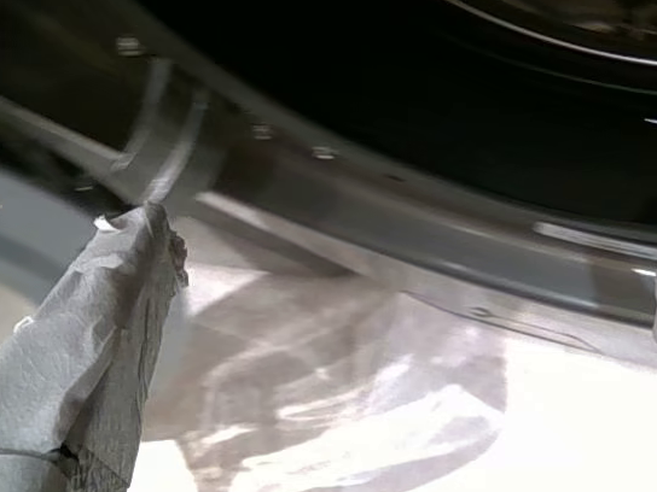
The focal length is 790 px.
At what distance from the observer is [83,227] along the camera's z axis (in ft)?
1.16

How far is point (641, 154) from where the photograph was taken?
37.6 centimetres

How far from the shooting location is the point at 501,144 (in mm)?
393

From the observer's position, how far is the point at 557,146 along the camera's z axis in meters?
0.39

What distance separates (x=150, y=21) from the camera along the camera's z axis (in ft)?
1.07

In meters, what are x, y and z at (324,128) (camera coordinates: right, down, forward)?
(-0.001, -0.056, 0.382)

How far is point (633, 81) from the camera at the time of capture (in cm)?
38.7

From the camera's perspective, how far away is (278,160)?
415 millimetres

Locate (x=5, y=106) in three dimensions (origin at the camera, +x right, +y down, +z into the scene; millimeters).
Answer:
(-135, -58, 336)

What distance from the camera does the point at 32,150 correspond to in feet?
1.10

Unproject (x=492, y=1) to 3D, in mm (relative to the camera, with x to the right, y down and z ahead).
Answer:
(87, -129, 418)

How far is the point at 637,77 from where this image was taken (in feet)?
1.27
